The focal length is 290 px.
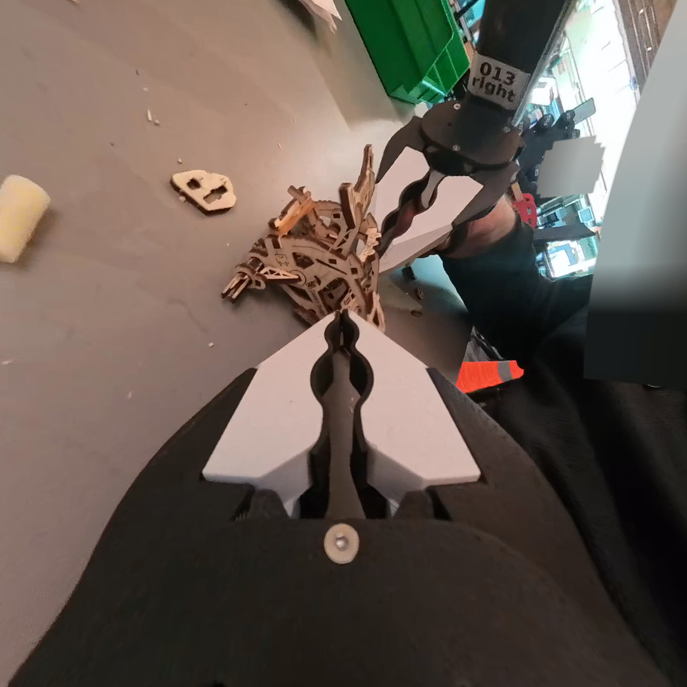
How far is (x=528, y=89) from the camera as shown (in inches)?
7.59

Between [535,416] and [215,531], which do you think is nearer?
[215,531]

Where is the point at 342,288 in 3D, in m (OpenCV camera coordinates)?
(-0.001, -0.030, 0.158)

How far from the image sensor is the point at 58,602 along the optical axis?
0.256 ft

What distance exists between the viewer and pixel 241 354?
0.140m

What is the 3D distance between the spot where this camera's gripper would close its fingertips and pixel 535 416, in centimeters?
17.2

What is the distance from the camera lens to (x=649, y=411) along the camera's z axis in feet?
0.554

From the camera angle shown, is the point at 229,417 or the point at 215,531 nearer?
the point at 215,531

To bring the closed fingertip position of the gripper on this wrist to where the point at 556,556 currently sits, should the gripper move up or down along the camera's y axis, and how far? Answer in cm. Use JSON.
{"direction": "down", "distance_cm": 5.3}

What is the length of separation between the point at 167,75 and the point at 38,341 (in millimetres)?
150

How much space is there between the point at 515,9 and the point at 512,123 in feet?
0.229

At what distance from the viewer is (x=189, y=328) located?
4.88 inches

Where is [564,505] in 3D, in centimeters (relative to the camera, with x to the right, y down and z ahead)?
(12.4, 9.0, 16.1)

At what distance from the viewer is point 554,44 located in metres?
0.167

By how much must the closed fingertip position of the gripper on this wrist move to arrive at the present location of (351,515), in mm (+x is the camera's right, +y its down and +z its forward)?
(4, 114, 14)

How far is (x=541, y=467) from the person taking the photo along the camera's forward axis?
7.11 inches

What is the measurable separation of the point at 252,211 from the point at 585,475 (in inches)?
9.57

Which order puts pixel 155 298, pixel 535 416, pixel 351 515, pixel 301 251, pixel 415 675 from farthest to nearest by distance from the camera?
pixel 535 416 → pixel 351 515 → pixel 301 251 → pixel 155 298 → pixel 415 675

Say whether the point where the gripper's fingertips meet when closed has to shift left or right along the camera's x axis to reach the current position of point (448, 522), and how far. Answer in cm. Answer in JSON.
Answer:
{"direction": "right", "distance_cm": 1.9}

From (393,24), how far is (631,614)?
2.001 ft

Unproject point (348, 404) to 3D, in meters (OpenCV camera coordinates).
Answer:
(0.003, 0.040, 0.189)

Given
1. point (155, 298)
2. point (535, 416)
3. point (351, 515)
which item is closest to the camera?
point (155, 298)

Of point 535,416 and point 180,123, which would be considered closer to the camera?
point 180,123

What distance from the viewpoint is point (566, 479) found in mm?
165

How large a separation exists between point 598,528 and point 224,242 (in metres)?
0.238

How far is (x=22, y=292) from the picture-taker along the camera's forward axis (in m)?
0.089

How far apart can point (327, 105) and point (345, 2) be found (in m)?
0.274
